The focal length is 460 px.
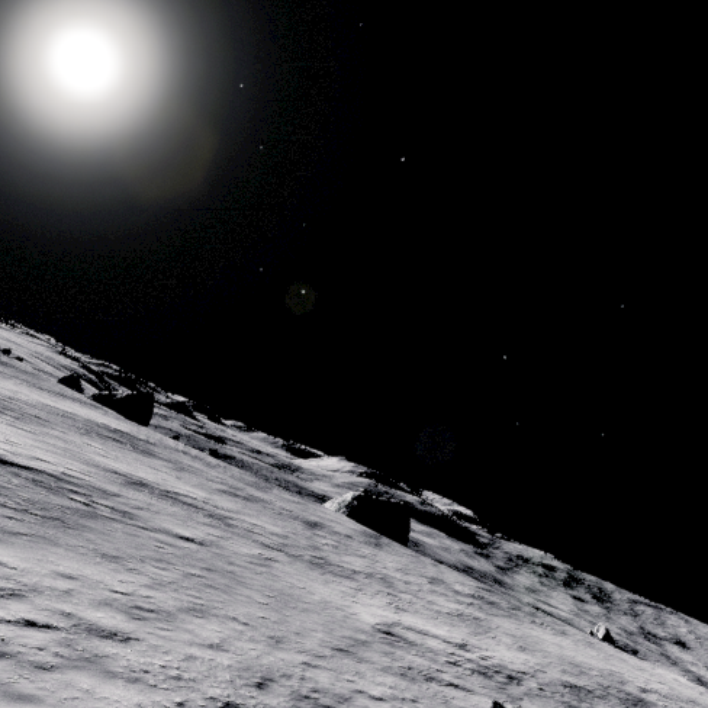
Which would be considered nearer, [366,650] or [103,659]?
[103,659]

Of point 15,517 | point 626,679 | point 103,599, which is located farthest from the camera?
point 626,679

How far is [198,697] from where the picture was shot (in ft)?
23.0

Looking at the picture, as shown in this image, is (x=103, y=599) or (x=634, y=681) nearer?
(x=103, y=599)

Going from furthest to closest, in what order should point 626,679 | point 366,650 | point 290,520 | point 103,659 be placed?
point 290,520 > point 626,679 > point 366,650 > point 103,659

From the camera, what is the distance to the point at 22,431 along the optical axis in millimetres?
26319

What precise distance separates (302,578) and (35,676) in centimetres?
1452

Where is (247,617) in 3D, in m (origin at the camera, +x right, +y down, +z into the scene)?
(-2.72, 6.77, 11.75)

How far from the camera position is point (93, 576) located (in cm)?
1013

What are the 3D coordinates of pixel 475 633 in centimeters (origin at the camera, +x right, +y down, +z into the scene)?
(619, 1435, 2335)

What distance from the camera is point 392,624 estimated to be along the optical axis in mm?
17904

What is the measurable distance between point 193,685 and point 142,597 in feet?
11.7

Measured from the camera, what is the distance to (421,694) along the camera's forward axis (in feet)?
37.6

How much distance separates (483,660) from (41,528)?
54.5 ft

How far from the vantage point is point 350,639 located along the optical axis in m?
13.7

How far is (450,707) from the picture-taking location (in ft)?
37.4

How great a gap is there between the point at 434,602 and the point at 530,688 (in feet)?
35.8

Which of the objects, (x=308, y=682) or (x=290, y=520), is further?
(x=290, y=520)

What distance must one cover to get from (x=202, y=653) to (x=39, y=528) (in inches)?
241

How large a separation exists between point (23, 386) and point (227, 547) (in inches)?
1800

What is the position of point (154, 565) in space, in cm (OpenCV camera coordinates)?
(-552, 590, 1279)

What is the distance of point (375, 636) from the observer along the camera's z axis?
15.2m

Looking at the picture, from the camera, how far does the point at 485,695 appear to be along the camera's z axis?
1374 cm
